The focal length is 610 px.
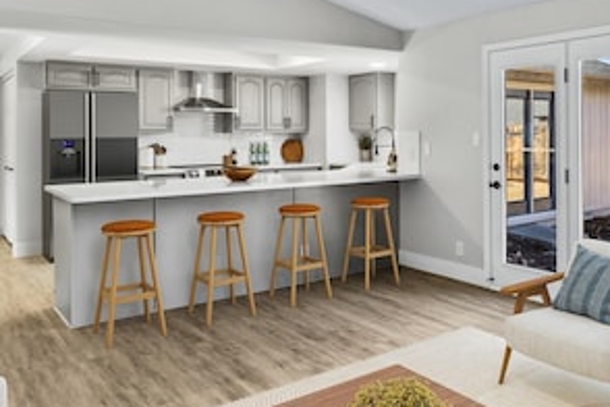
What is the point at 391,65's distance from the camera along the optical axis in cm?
702

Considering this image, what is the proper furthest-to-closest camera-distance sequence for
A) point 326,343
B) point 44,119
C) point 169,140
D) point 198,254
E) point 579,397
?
1. point 169,140
2. point 44,119
3. point 198,254
4. point 326,343
5. point 579,397

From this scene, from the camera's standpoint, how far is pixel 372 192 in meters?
5.97

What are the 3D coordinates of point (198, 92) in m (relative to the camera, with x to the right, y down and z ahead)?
(-1.36, -1.47, 8.05)

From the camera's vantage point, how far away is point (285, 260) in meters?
5.44

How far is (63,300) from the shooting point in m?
4.82

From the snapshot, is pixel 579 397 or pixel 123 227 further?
pixel 123 227

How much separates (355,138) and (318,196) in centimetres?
303

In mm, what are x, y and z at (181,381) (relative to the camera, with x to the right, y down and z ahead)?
(-668, 972, 3610)

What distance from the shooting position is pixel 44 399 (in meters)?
3.44

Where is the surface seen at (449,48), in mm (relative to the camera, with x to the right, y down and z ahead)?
(1335, -1429, 5429)

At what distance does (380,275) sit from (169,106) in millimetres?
3691

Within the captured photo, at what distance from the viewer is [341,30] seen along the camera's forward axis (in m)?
5.48

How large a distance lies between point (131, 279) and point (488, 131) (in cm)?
312

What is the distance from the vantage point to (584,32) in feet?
13.9

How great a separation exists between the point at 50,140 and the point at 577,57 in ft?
17.3

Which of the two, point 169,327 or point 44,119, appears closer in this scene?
point 169,327

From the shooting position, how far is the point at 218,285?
4.88 metres

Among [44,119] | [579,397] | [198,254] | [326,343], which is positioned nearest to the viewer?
[579,397]

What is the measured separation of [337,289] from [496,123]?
200cm

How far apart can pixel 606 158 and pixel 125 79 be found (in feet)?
18.0

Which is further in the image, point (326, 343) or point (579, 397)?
point (326, 343)

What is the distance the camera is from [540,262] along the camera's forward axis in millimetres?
4875
